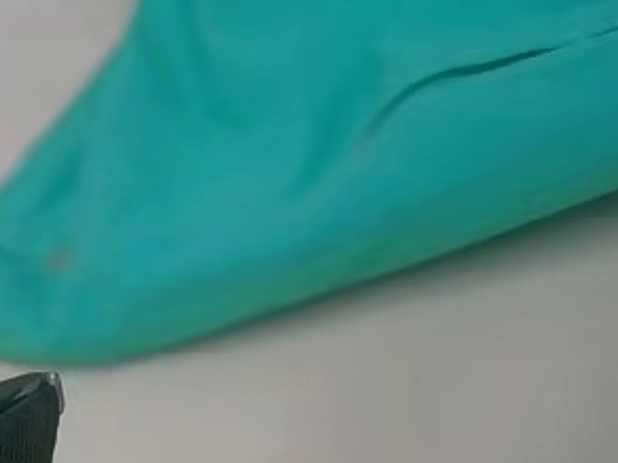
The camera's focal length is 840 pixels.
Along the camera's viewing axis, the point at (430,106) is 19.9 centimeters out.
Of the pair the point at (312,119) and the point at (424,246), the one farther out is the point at (312,119).
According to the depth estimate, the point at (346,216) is 19.7 centimeters from the camera.
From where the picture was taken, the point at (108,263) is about 21.9 centimeters away.
